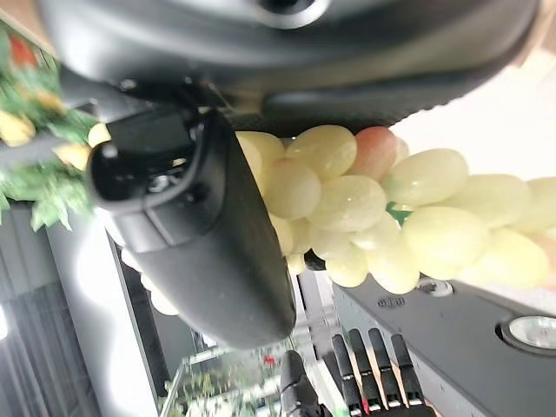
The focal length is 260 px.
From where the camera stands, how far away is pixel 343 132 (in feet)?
0.310

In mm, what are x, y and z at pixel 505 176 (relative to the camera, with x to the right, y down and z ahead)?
(93, -16, 107)

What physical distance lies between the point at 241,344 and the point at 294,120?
0.079 meters

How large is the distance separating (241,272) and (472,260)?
3.64 inches

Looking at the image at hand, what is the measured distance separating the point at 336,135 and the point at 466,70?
4.0 cm

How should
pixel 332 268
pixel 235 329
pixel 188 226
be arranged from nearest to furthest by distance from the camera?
pixel 188 226, pixel 235 329, pixel 332 268

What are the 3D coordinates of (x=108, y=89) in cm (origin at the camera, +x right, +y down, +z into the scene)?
(-3.5, -2.6, 5.4)

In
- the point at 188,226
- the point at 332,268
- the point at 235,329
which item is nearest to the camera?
the point at 188,226

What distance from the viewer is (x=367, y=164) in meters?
0.105

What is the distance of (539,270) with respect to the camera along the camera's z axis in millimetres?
94

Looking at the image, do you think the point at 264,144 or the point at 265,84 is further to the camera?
the point at 264,144

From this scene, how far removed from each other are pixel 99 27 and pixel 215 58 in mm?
20

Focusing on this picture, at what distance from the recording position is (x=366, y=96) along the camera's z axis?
0.073 metres

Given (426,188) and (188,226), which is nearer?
(188,226)

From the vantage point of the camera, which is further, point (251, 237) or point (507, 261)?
point (507, 261)

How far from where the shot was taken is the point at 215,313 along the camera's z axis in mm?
77

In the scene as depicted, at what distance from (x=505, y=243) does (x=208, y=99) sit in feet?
0.391

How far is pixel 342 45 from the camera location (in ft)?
0.171

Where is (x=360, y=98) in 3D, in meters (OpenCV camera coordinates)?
(0.024, -0.033, 0.074)

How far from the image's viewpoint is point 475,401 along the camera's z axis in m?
0.512

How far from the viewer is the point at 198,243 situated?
0.061 metres

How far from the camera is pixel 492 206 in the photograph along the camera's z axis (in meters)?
0.104

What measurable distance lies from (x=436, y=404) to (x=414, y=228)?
740mm
